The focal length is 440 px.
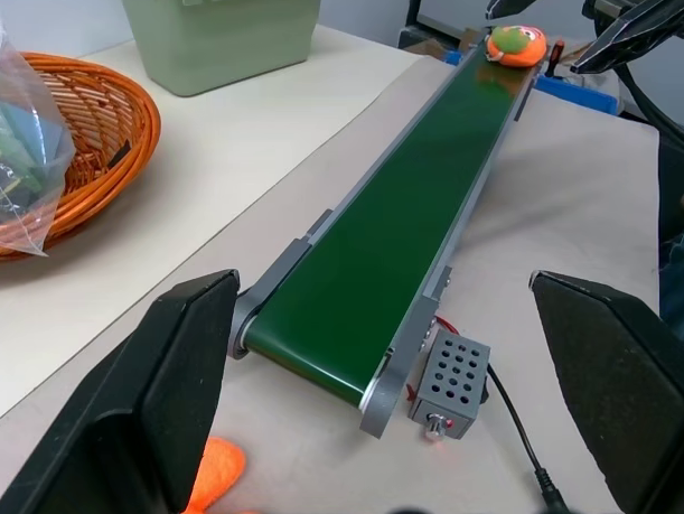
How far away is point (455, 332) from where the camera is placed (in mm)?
347

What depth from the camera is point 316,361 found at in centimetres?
25.3

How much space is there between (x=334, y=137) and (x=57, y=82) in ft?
0.974

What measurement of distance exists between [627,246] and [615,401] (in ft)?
1.475

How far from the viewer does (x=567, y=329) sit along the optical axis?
8.9 centimetres

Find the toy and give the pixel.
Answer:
[513, 44]

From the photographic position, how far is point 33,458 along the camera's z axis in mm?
56

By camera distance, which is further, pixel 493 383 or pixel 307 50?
pixel 307 50

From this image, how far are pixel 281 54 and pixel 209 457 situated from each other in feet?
1.819

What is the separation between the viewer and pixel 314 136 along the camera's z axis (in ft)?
1.779

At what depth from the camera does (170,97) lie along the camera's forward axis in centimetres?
57.2

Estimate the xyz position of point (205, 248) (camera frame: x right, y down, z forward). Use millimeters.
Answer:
(-120, -8, 391)

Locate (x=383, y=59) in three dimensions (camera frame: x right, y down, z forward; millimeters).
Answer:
(70, -333, 743)

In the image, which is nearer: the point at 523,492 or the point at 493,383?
the point at 523,492

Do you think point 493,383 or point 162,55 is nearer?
point 493,383

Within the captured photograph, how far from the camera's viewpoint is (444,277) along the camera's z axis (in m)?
0.310

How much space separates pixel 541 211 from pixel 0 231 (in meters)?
0.476

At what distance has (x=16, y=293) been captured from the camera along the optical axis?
0.335 meters
